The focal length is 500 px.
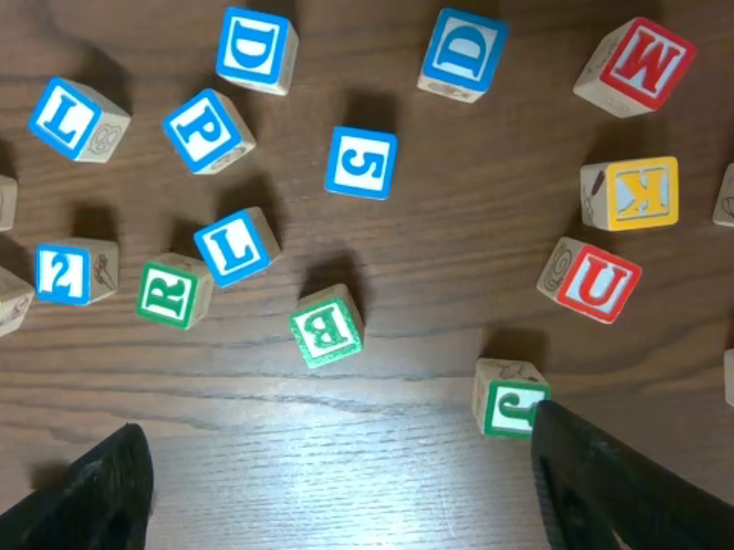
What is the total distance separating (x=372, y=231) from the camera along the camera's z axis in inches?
10.52

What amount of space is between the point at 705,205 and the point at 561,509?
23.4 cm

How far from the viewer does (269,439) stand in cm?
29.1

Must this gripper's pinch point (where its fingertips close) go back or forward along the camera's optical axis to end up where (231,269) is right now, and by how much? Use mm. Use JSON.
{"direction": "forward", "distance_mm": 146}

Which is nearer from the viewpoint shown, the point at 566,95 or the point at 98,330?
the point at 566,95

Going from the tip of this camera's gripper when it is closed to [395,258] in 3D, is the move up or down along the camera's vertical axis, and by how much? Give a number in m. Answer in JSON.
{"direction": "up", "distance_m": 0.043}

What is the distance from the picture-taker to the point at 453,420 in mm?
287

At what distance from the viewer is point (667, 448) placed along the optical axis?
0.942 ft

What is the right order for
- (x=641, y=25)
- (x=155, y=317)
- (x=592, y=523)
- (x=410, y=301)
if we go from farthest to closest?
(x=410, y=301), (x=155, y=317), (x=641, y=25), (x=592, y=523)

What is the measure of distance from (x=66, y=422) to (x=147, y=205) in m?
0.148

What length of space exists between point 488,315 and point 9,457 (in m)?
0.309

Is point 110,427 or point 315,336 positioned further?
point 110,427

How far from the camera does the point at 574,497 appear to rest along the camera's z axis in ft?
0.275

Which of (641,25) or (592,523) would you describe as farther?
(641,25)

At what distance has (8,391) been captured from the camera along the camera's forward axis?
0.948 ft

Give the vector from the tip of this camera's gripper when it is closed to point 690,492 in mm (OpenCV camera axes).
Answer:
(49, -7, -29)

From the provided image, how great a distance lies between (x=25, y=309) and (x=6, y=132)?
102 mm

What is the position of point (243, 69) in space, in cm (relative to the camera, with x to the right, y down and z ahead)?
(-5.7, -9.5, 22.3)

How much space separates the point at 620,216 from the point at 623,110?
52 mm

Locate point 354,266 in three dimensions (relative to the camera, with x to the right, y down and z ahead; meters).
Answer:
(-0.008, -0.005, 0.271)

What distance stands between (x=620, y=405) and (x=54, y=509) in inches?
11.32

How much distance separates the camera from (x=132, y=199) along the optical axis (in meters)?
0.265

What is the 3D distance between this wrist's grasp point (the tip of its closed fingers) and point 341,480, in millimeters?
219

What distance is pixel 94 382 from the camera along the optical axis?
0.286m

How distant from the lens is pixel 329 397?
285 millimetres

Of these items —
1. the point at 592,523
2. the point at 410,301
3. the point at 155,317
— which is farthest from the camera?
the point at 410,301

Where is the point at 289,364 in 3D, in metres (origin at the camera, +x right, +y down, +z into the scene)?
(-0.045, 0.051, 0.282)
